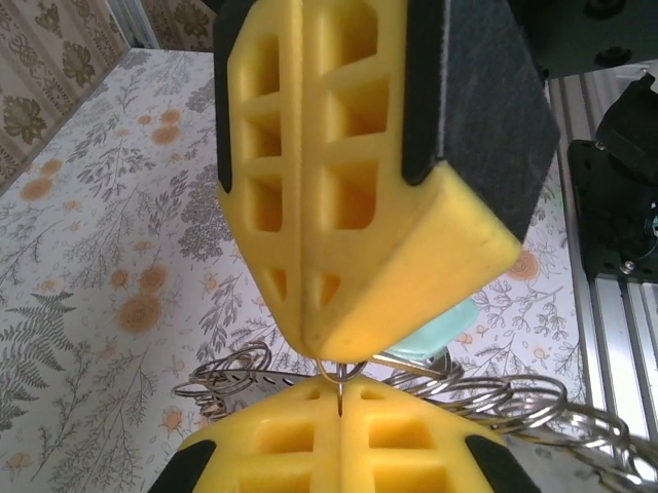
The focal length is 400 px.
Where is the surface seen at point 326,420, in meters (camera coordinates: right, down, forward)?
(-0.001, 0.030, 0.070)

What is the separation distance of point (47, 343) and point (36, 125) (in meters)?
0.382

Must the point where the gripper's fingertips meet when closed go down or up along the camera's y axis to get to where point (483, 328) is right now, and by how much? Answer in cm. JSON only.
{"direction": "down", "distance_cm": 4.4}

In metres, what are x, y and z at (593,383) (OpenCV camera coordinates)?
(0.230, 0.120, 0.349)

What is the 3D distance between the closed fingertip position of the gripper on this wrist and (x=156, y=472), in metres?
0.320

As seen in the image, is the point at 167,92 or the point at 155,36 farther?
the point at 155,36

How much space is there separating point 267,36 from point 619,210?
1.557ft

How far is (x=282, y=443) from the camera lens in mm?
73

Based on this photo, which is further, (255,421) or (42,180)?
(42,180)

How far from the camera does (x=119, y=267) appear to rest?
0.450 meters

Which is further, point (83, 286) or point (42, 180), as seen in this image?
point (42, 180)

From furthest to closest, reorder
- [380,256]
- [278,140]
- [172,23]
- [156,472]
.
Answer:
[172,23]
[156,472]
[278,140]
[380,256]

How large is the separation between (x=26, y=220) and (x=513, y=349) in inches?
22.99

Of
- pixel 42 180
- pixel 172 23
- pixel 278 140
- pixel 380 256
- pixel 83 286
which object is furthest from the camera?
pixel 172 23

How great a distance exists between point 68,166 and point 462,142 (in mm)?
636

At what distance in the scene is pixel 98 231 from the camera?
18.99 inches

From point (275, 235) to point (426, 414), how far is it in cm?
4.2

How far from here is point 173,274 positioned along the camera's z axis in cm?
44.0

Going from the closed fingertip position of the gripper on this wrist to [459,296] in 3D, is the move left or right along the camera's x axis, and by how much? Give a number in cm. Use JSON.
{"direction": "right", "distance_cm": 2.1}

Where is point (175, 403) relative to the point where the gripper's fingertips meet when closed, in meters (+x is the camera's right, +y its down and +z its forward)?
(-0.145, 0.108, 0.269)

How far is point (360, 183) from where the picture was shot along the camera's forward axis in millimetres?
63

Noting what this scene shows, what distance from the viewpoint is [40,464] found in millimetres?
340

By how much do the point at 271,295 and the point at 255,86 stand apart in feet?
0.129

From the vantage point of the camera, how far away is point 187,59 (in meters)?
0.687

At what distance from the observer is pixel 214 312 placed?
412mm

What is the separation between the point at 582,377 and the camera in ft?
1.159

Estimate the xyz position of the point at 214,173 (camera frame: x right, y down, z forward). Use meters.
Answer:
(-0.155, -0.097, 0.525)
